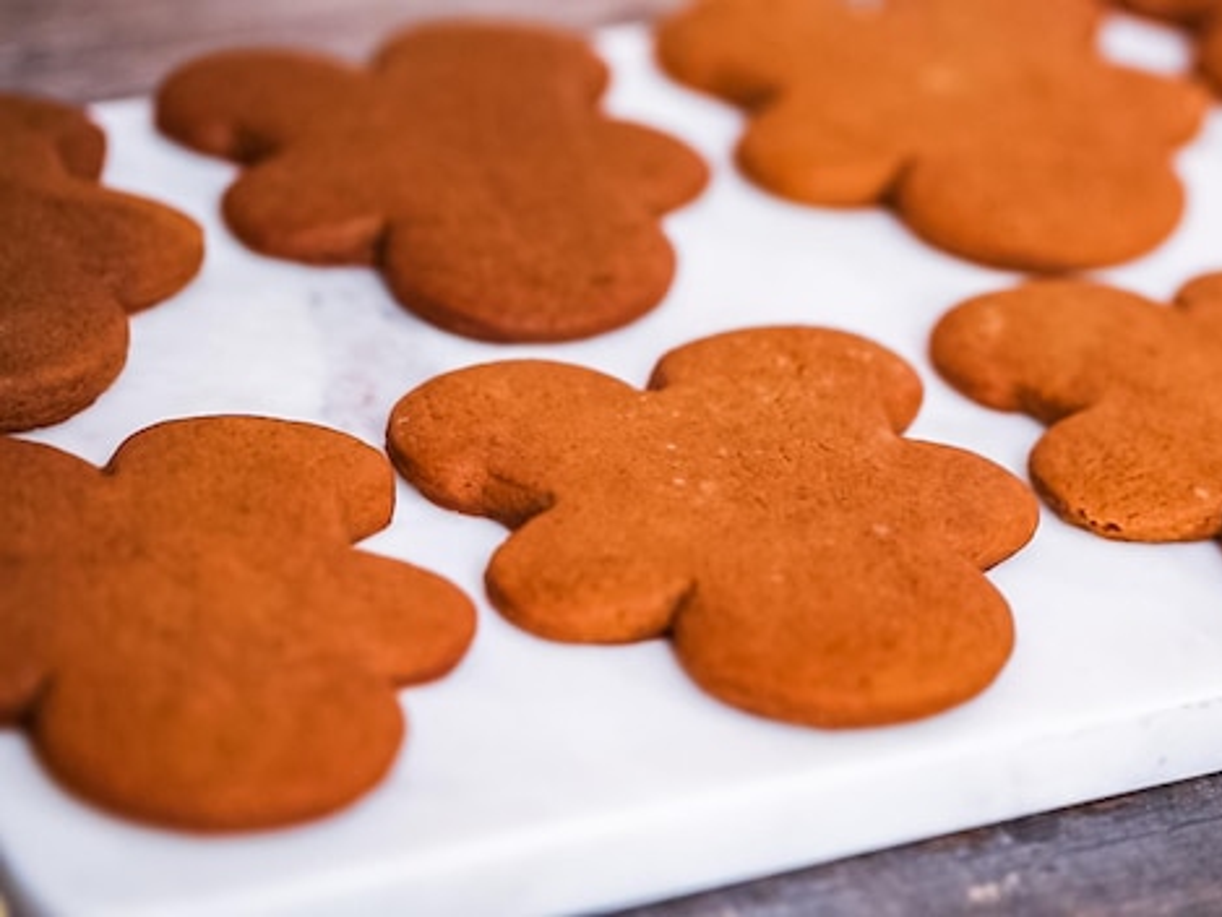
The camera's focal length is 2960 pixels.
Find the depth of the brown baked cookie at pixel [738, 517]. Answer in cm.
38.8 cm, roughly.
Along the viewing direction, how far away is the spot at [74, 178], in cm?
Roughly 45.1 cm.
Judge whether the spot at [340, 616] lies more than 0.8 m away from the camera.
no
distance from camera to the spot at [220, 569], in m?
Its depth is about 0.370 m.
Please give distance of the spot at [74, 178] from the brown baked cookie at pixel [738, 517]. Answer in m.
They're about 0.131 m apart.
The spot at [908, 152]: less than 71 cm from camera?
yes
